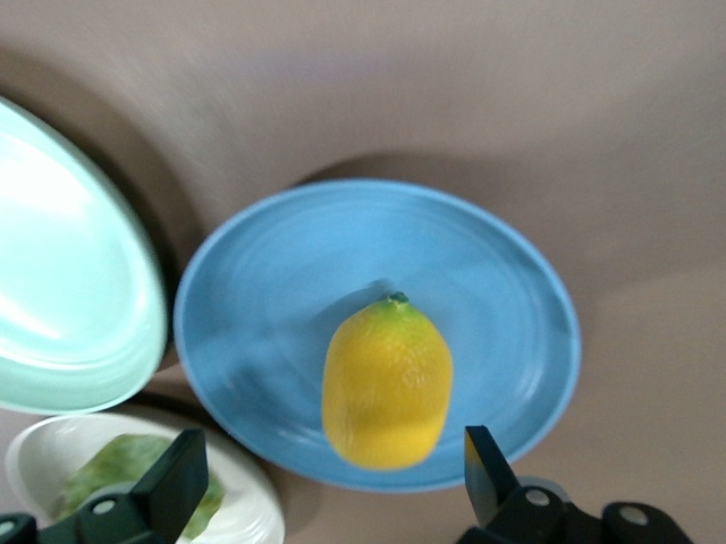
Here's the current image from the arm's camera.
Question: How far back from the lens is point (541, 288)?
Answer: 20.5 centimetres

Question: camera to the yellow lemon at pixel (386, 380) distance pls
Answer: 18.8 centimetres

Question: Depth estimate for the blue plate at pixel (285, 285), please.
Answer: 23.7 centimetres

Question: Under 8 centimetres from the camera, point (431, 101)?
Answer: no

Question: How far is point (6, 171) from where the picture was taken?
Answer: 22.7 centimetres

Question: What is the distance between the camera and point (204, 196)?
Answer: 22.7 centimetres

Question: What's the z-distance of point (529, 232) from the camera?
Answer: 21.3 centimetres

